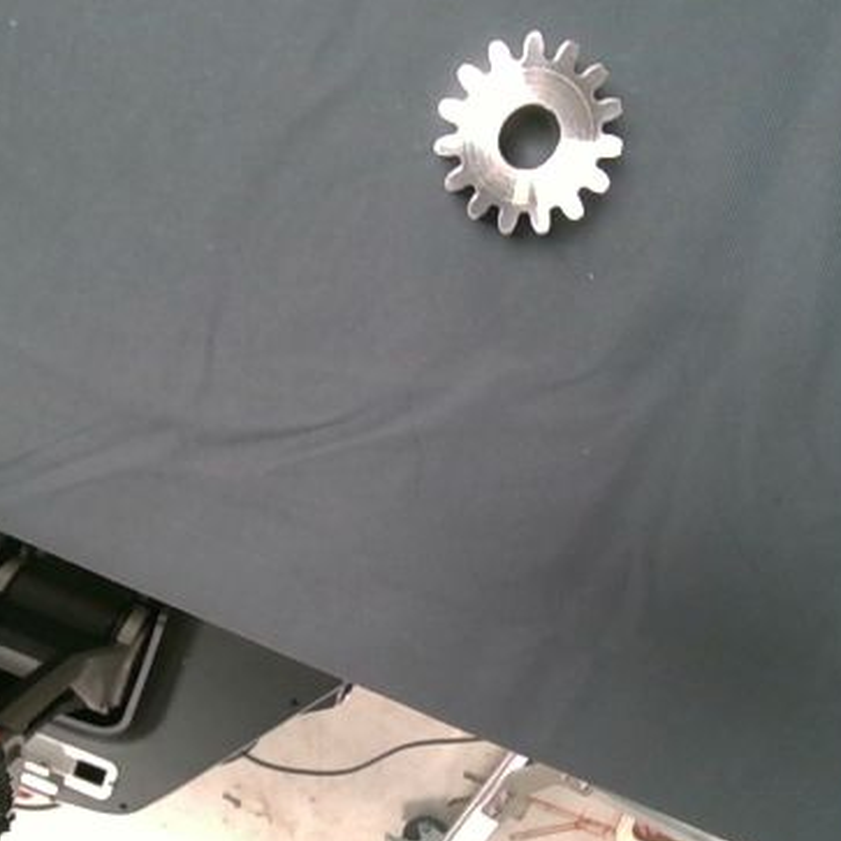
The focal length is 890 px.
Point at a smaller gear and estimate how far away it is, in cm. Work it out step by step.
Pixel: (524, 82)
Edges: (490, 45), (560, 209)
Size in pixels = √((560 − 490)² + (209 − 45)²) = 178 px
Real size ≈ 4.9 cm
Distance from the camera = focal length × real size / size in pixels = 890 × 4.9 / 178 = 24.5 cm
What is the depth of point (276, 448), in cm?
31.1
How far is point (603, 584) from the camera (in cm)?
31.6
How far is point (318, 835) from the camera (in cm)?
153.8
